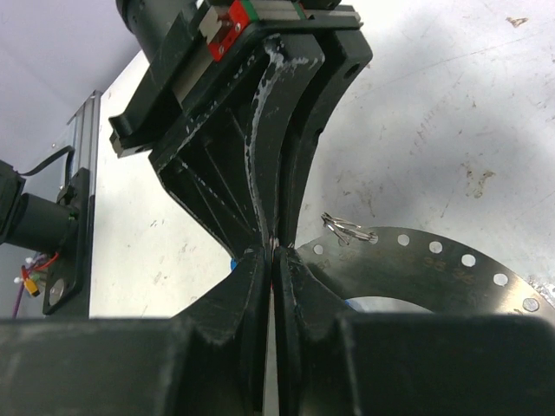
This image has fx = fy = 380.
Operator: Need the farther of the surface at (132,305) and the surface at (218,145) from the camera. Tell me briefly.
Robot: Looks like the surface at (132,305).
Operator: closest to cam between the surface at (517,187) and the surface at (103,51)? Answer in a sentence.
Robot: The surface at (517,187) sits closer.
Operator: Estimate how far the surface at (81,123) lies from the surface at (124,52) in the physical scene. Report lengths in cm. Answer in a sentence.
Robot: They're about 13.9 cm apart.
